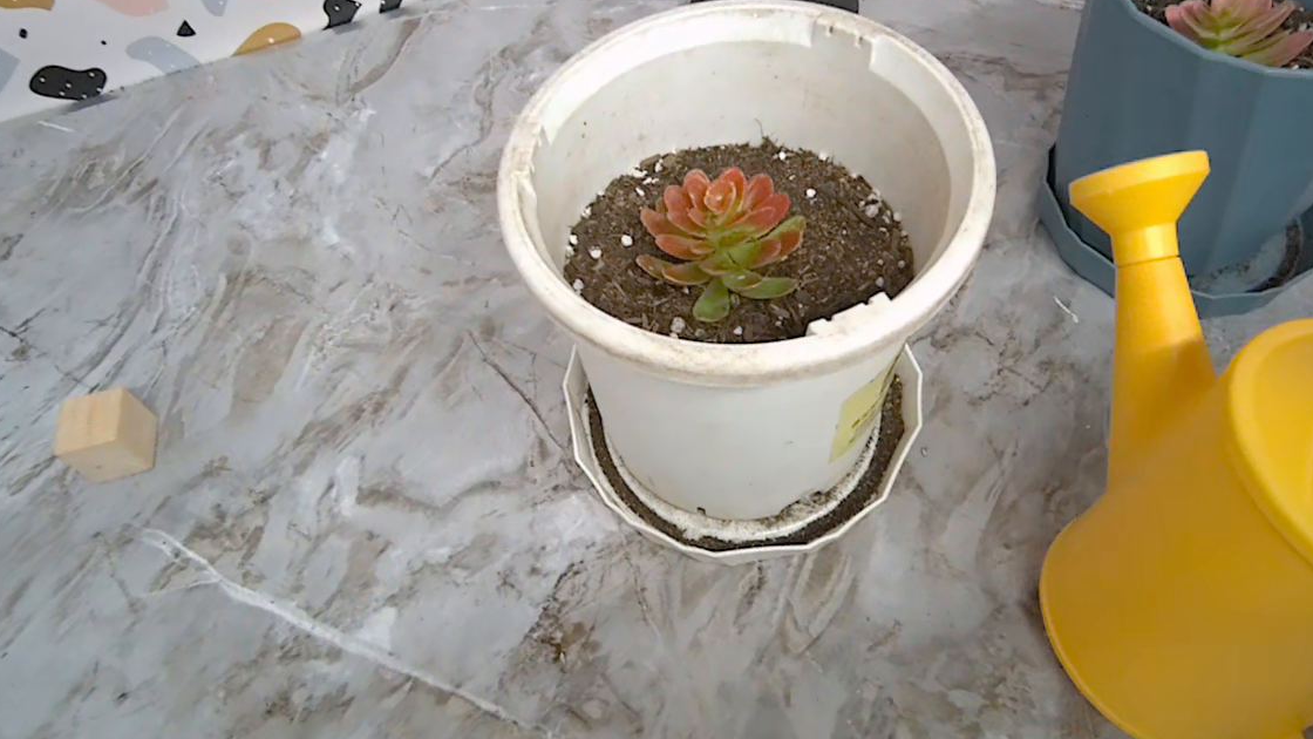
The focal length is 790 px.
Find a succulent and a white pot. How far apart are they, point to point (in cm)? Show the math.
Succulent: at (719, 223), depth ≈ 29.1 cm
White pot: at (734, 424), depth ≈ 27.1 cm
Difference in the image plane ≈ 6.9 cm
Depth difference = 29.1 − 27.1 = 2.0 cm
Distance = √(difference in the image plane² + depth difference²) = √(6.9² + 2.0²) = 7.2 cm
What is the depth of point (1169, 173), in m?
0.260
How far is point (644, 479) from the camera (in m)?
0.352
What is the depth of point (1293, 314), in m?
0.381
